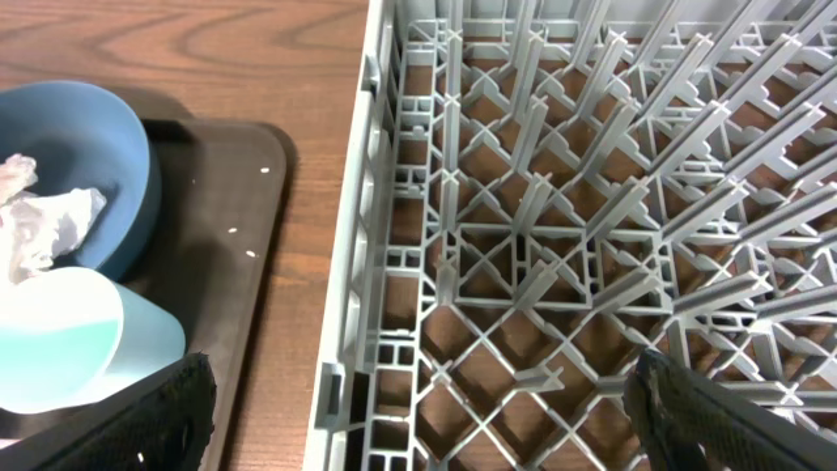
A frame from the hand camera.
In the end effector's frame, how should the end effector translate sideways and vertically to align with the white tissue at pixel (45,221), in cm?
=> left by 26.1 centimeters, then down by 4.4 centimeters
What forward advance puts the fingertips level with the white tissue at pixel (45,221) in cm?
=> approx. 19.9 centimeters
